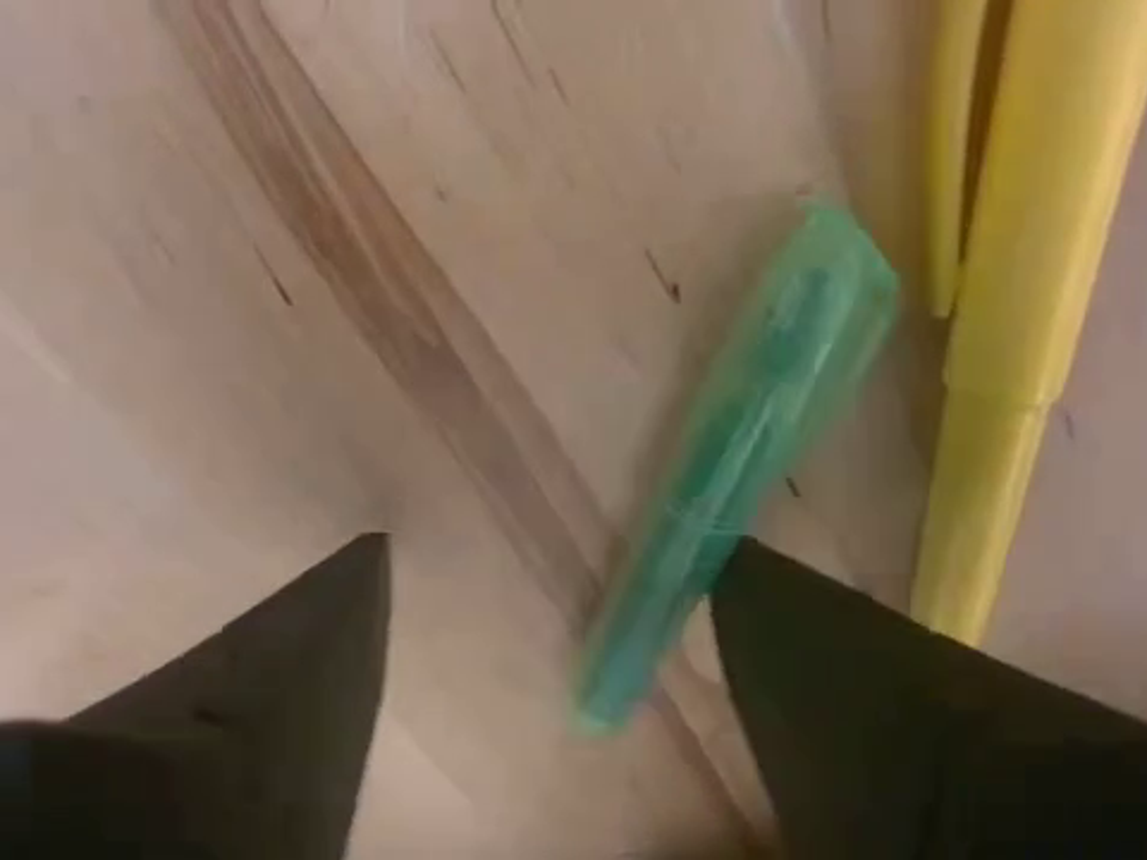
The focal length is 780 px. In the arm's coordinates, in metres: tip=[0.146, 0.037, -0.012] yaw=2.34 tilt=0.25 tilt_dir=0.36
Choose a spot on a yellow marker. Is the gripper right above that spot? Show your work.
Yellow marker: pixel (1028, 335)
Spot straight below the gripper: (558, 544)
Error right in the picture ≈ 0.047 m
Error up in the picture ≈ 0.040 m
Picture right, in the arm's axes = (cos(yaw), sin(yaw)) = (cos(2.34), sin(2.34)) = (-0.696, 0.718)
Picture up, in the arm's axes = (-sin(yaw), cos(yaw)) = (-0.718, -0.696)
Move = error right × picture right + error up × picture up = 0.047 × (-0.696, 0.718) + 0.040 × (-0.718, -0.696) = (-0.061, 0.006) m
Target = tip + move = (0.146, 0.037) + (-0.061, 0.006) = (0.085, 0.043) m
Distance to move = √((-0.061)² + 0.006²) = 0.061 m
Lined up (within 0.02 m)? 0.061 ≥ 0.02, so no
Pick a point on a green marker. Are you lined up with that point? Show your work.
Green marker: pixel (730, 455)
Spot straight below the gripper: (558, 544)
Error right in the picture ≈ 0.020 m
Error up in the picture ≈ 0.021 m
Picture right, in the arm's axes = (cos(yaw), sin(yaw)) = (cos(2.34), sin(2.34)) = (-0.696, 0.718)
Picture up, in the arm's axes = (-sin(yaw), cos(yaw)) = (-0.718, -0.696)
Move = error right × picture right + error up × picture up = 0.020 × (-0.696, 0.718) + 0.021 × (-0.718, -0.696) = (-0.029, 0.000) m
Target = tip + move = (0.146, 0.037) + (-0.029, 0.000) = (0.117, 0.037) m
Distance to move = √((-0.029)² + 0.000²) = 0.029 m
Lined up (within 0.02 m)? 0.029 ≥ 0.02, so no
